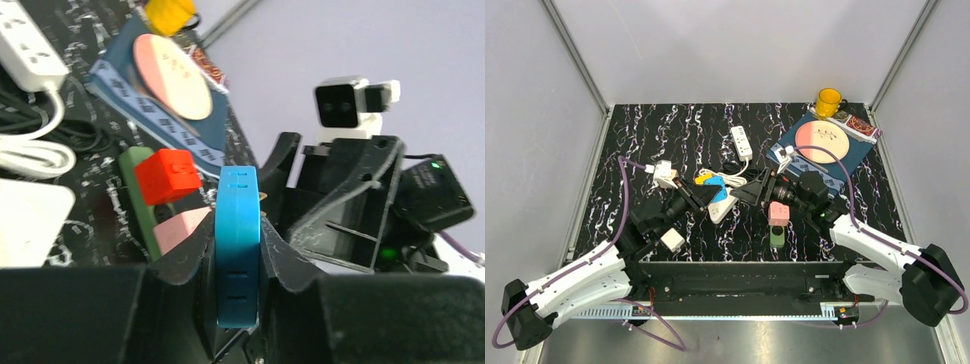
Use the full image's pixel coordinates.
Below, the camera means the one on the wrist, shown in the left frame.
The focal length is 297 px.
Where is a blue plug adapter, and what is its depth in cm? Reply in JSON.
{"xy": [236, 208], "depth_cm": 11.1}
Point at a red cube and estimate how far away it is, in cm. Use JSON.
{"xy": [168, 174], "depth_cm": 38.3}
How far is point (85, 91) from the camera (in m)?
0.447
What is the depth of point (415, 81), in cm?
66.5
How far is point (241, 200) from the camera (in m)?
0.114
